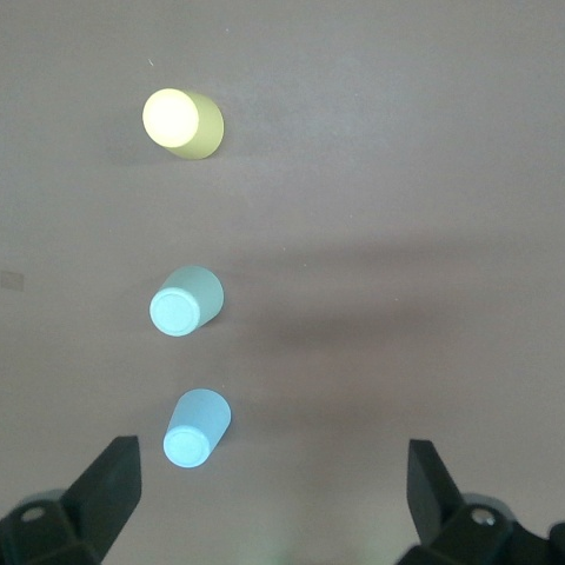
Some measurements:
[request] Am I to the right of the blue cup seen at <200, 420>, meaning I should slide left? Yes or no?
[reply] Yes.
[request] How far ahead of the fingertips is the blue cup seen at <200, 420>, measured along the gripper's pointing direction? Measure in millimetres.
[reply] 373 millimetres in the pointing direction.
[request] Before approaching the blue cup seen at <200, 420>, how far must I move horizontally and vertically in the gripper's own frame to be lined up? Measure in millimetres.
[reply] It's 117 millimetres left and 150 millimetres down.
